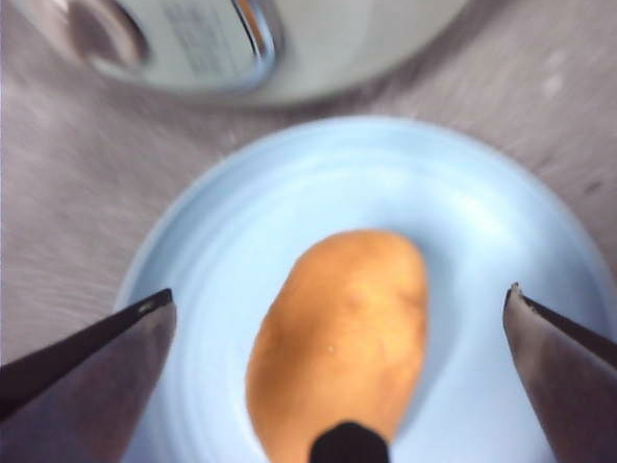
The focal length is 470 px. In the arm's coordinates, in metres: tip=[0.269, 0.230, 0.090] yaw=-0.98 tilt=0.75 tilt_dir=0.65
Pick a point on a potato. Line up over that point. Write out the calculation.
Potato: at (344, 338)
Where the gripper would land: (344, 314)
Error right in the picture ≈ 0.000 m
Error up in the picture ≈ -0.009 m
Picture right, in the arm's axes = (cos(yaw), sin(yaw)) = (cos(-0.98), sin(-0.98)) = (0.557, -0.830)
Picture up, in the arm's axes = (-sin(yaw), cos(yaw)) = (0.830, 0.557)
Move = error right × picture right + error up × picture up = 0.000 × (0.557, -0.830) + (-0.009) × (0.830, 0.557) = (-0.007, -0.005) m
New position = tip + move = (0.269, 0.230) + (-0.007, -0.005) = (0.262, 0.225) m
Length of the move = √((-0.007)² + (-0.005)²) = 0.009 m
Lined up before moving (within 0.02 m)? 0.009 < 0.02, so yes
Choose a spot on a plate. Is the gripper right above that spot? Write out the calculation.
Plate: at (490, 224)
Where the gripper would land: (344, 314)
Error right in the picture ≈ 0.063 m
Error up in the picture ≈ 0.048 m
Picture right, in the arm's axes = (cos(yaw), sin(yaw)) = (cos(-0.98), sin(-0.98)) = (0.557, -0.830)
Picture up, in the arm's axes = (-sin(yaw), cos(yaw)) = (0.830, 0.557)
Move = error right × picture right + error up × picture up = 0.063 × (0.557, -0.830) + 0.048 × (0.830, 0.557) = (0.075, -0.026) m
New position = tip + move = (0.269, 0.230) + (0.075, -0.026) = (0.344, 0.204) m
Length of the move = √(0.075² + (-0.026)²) = 0.079 m
Lined up (within 0.02 m)? 0.079 ≥ 0.02, so no
